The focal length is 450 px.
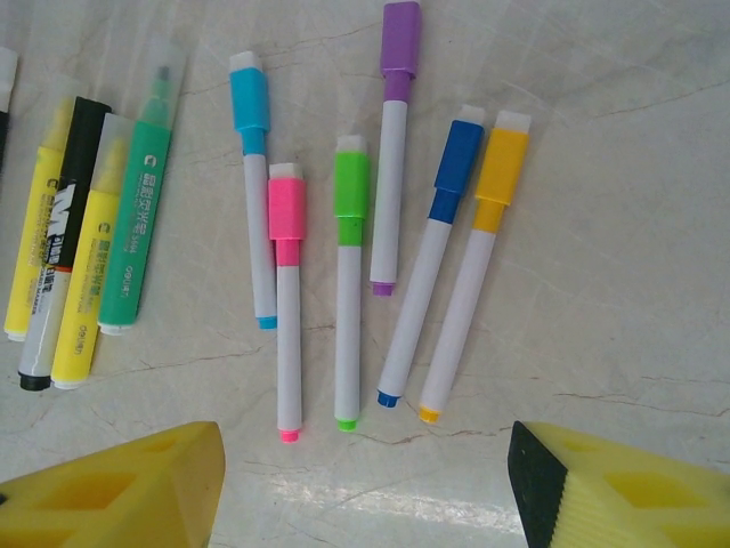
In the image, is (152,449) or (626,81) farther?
(626,81)

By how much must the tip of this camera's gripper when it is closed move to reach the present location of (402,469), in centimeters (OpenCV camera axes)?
(1.5, 4.2, 8.4)

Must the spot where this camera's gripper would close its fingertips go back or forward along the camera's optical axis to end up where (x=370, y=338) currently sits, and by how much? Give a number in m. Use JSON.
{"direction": "forward", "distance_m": 0.087}

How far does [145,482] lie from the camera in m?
0.07

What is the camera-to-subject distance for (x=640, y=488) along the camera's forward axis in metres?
0.07

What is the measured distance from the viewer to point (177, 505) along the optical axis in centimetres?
7.2

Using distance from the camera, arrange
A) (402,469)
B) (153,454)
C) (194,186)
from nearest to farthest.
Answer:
1. (153,454)
2. (402,469)
3. (194,186)

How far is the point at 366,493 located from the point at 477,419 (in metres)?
0.06

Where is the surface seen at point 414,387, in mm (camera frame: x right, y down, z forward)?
(21, 43, 174)

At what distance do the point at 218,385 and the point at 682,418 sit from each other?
7.08 inches

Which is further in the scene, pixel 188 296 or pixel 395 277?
pixel 188 296

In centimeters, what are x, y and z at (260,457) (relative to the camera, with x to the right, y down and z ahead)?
(-4.4, 8.0, 19.7)

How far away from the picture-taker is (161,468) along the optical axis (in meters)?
0.07

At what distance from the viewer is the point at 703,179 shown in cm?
14.3

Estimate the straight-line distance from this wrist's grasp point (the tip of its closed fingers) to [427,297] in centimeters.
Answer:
8.0

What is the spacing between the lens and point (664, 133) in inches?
5.75

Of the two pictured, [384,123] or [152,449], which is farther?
[384,123]

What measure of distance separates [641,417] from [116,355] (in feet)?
0.74

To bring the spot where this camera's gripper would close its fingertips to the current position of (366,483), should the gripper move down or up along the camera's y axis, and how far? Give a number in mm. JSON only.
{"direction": "down", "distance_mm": 50}

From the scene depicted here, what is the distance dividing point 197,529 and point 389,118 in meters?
0.14

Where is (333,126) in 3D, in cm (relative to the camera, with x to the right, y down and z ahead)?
(-1.1, -6.0, 18.1)

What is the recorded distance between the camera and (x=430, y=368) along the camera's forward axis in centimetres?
16.6

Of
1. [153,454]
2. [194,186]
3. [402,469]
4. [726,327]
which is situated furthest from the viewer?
[194,186]

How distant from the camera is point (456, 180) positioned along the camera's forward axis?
0.16 m

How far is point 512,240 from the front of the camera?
0.531 feet

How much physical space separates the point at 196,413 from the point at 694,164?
0.717 feet

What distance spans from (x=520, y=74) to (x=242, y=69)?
0.11 meters
